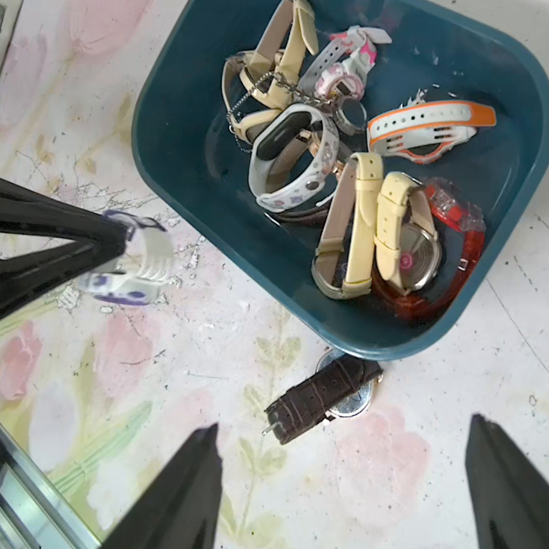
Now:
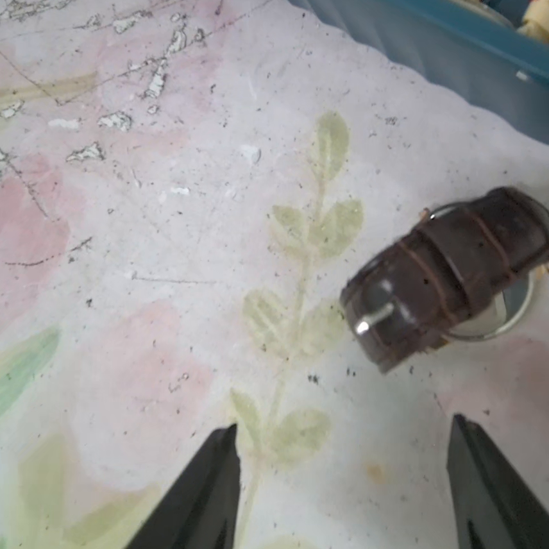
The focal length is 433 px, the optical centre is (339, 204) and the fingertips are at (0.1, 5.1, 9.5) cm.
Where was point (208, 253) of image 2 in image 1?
[225, 362]
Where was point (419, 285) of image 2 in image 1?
[308, 399]
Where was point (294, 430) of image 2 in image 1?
[270, 458]
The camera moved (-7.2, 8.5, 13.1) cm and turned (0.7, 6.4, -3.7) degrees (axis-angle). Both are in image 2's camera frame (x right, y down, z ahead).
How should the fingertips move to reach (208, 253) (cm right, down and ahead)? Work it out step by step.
In image 1: (225, 362)
Lens distortion: small, but non-square pixels can throw off triangulation
Depth by eye ~ 16.7 cm
Right of the camera ~ -5.1 cm
Down from the camera ~ 1.7 cm
Offset = (right, down, depth) - fingertips = (-5.1, 1.7, 16.7) - (0.1, 5.1, 9.5) = (-5.2, -3.4, 7.2) cm
Between the fingers? no
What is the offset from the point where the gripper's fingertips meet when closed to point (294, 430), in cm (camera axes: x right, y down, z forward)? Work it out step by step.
In image 1: (270, 458)
Lens distortion: small
Corrected for the turn = (270, 458) rotated by (-0.7, -6.4, 3.7) degrees = (201, 465)
Parallax in x = 201 - 294 = -93 px
Pixels from centre = 201 - 339 = -138 px
Depth = (focal length * move right - pixels from centre * move ahead) / parallax = (433 * (-7.2) - (-138) * 13.1) / (-93) = (-3117.6 - (-1807.8)) / (-93) = -1309.8 / (-93) = 14.1 cm
Right of the camera ~ -1.5 cm
Down from the camera ~ 6.9 cm
Offset = (right, down, depth) - fingertips = (-1.5, 6.9, 14.1) - (0.1, 5.1, 9.5) = (-1.6, 1.8, 4.6) cm
Between the fingers? no
